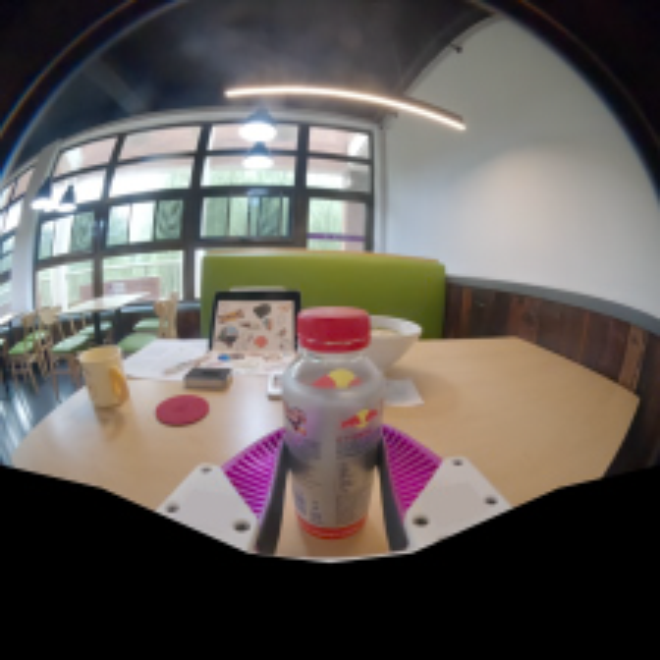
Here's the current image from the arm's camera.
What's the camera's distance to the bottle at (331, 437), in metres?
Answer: Around 0.102 m.
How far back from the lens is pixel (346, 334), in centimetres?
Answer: 10.4 cm from the camera.
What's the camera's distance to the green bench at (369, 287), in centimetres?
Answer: It's roughly 131.4 cm from the lens.
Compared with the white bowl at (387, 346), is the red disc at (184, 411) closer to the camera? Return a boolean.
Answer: True
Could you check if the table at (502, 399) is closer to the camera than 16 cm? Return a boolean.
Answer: False
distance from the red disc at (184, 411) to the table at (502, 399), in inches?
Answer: Roughly 20.8 in.
